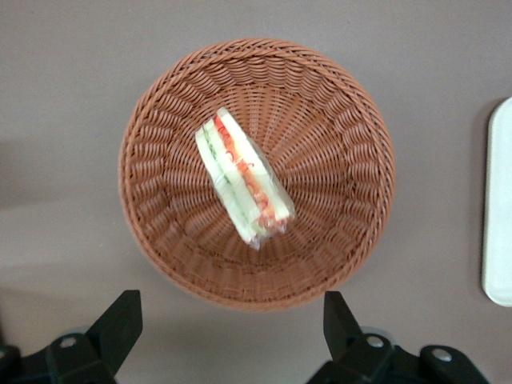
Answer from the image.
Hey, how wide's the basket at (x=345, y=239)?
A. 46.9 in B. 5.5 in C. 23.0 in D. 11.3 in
D.
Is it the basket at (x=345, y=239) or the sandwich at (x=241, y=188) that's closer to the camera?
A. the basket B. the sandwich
B.
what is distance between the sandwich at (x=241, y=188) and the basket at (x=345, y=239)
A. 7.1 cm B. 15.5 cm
B.
